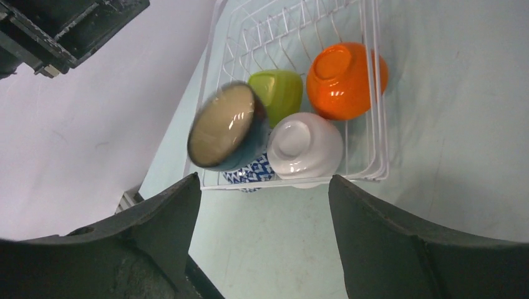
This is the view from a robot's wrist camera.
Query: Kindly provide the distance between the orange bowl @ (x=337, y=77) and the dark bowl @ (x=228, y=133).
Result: About 15.6 centimetres.
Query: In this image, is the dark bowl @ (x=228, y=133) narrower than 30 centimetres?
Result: Yes
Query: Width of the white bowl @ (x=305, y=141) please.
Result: Maybe 10.3 centimetres.
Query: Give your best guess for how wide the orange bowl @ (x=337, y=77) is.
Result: About 8.5 centimetres.
